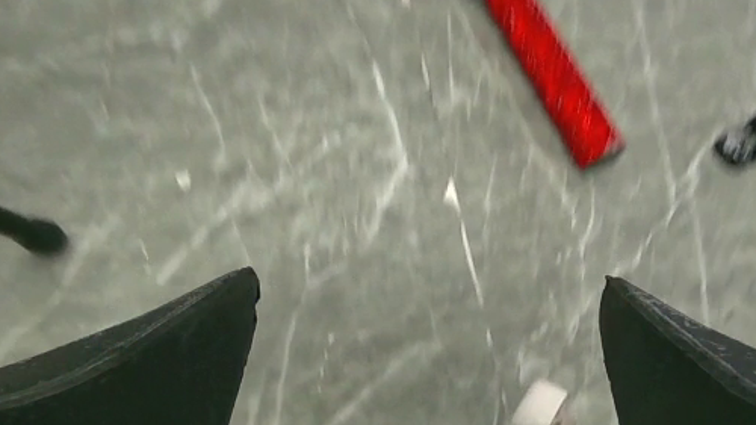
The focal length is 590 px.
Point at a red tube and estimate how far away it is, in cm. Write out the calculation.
Position in the image: (551, 70)
Edge pixels: (518, 65), (562, 38)
Size in the image = √((562 − 518)² + (65 − 38)²) = 52 px
True size ≈ 4.2 cm
Depth = focal length × true size ÷ size in the image = 590 × 4.2 ÷ 52 = 47.7 cm
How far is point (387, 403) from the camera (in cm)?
34.3
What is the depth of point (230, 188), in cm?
37.6
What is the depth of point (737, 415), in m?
0.08
